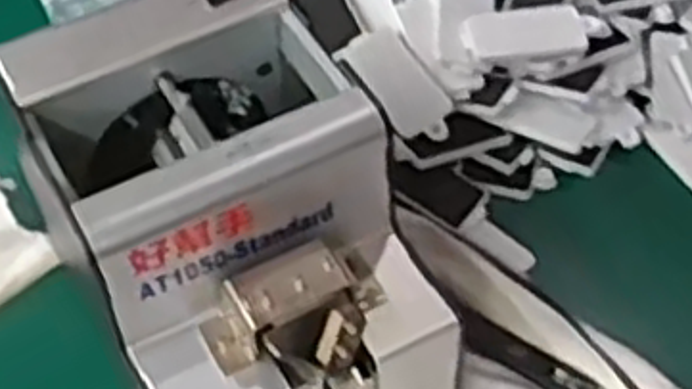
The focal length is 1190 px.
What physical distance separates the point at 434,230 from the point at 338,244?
9.1 centimetres

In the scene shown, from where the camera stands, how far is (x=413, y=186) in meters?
0.599

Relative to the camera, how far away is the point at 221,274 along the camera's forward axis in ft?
1.542

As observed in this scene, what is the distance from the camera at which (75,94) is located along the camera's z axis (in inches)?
19.51

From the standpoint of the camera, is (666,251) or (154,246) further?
(666,251)

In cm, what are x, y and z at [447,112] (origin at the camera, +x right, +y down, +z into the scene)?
(5.2, -4.2, 60.9)

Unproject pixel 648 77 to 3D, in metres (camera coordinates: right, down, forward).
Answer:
(0.163, -0.063, 0.642)

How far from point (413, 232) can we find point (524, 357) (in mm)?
83

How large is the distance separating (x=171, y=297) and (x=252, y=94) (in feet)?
0.369

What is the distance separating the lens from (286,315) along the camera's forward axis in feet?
1.498

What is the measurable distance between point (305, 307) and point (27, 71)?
15.0cm

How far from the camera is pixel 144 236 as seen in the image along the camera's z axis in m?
0.437

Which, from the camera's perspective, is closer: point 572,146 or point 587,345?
point 587,345

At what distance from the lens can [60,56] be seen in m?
0.490

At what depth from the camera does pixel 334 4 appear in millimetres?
654

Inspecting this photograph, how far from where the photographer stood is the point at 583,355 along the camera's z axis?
0.539 meters

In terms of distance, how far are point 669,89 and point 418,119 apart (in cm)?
14.1

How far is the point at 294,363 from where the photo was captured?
0.463 metres

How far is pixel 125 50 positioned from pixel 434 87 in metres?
0.177

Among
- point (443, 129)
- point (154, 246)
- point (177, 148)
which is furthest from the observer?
point (443, 129)

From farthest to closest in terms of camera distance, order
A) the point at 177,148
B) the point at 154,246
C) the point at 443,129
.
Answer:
the point at 443,129
the point at 177,148
the point at 154,246

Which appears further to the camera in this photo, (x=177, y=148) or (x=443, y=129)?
(x=443, y=129)

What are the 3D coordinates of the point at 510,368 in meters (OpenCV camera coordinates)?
(0.076, 0.080, 0.543)
